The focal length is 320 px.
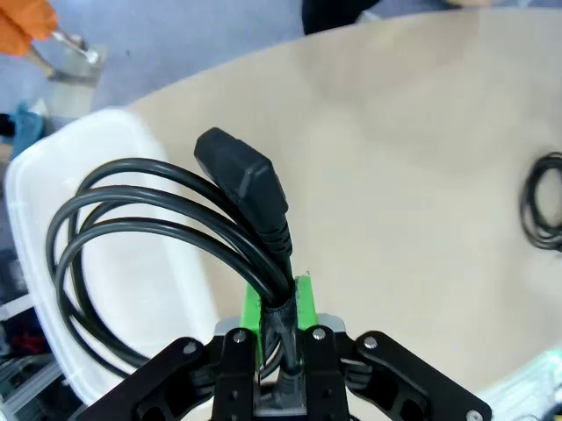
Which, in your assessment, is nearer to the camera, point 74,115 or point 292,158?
point 292,158

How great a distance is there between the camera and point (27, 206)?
307 mm

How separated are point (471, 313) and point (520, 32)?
0.460m

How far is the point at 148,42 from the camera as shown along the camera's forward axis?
1254 mm

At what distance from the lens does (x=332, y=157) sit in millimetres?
382

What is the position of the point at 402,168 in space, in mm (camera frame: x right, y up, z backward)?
(155, 60, -380)

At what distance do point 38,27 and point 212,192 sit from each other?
1467mm

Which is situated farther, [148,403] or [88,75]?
[88,75]

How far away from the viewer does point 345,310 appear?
400 mm

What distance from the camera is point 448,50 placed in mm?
360

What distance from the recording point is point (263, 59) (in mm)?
373

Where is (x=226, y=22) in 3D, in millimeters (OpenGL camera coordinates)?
(-237, 874, -1235)

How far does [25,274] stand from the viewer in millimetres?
287

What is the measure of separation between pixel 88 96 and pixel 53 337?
1.405m

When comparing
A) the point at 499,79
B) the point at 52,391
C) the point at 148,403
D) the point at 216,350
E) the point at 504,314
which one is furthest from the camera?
the point at 52,391

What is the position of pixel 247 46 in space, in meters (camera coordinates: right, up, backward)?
(-0.142, 0.739, -1.248)

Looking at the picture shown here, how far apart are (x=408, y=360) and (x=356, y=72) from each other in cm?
36.7

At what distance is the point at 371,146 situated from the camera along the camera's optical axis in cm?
37.9

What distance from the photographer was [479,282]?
15.36 inches

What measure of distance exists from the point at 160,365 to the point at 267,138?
0.328 m

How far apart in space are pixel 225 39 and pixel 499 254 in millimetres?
1328

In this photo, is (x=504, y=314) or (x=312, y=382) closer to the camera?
(x=312, y=382)

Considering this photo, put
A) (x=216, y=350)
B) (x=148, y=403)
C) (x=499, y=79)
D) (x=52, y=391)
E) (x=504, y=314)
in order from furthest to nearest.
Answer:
(x=52, y=391) > (x=504, y=314) > (x=499, y=79) > (x=216, y=350) > (x=148, y=403)
